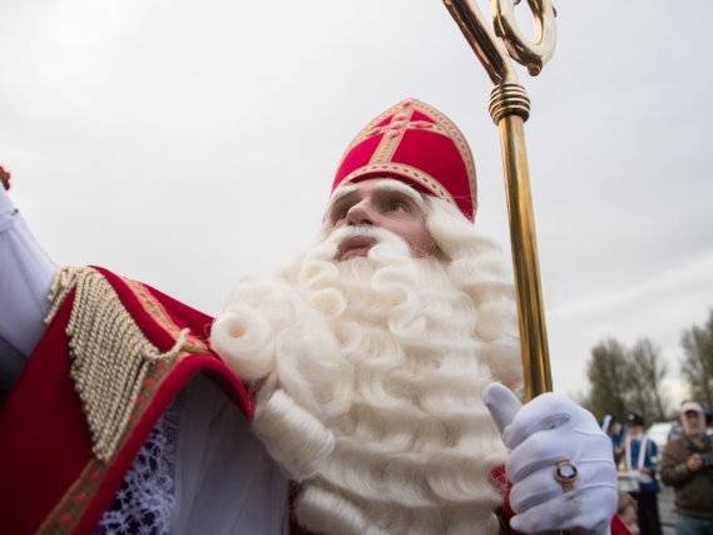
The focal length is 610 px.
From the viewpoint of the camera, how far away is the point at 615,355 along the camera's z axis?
45.5m

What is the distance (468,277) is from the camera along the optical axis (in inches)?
85.9

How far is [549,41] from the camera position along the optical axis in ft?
6.51

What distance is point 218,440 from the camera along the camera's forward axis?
4.83 feet

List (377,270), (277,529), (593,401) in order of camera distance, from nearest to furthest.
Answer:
(277,529) → (377,270) → (593,401)

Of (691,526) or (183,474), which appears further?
(691,526)

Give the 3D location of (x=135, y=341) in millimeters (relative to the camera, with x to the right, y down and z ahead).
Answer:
(-447, 150, 1232)

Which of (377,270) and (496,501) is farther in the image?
(377,270)

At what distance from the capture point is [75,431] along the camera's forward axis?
1.13m

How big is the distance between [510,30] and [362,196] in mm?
859

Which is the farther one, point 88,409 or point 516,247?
point 516,247

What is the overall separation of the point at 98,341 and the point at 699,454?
671 centimetres

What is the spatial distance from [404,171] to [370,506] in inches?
54.4

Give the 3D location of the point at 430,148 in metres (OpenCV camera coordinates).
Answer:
(0.32, -0.51, 2.63)

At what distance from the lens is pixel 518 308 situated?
1.71m

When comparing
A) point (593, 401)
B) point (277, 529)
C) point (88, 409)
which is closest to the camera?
point (88, 409)

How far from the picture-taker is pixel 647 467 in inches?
332

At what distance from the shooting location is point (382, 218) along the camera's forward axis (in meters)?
2.37

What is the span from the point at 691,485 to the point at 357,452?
5993 millimetres

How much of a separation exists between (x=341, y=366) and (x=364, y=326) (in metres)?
0.30

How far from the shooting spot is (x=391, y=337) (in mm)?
1874

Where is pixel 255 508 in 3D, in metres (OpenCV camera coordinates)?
(-0.24, 0.58, 1.46)

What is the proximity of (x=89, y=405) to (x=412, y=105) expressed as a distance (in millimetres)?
2097
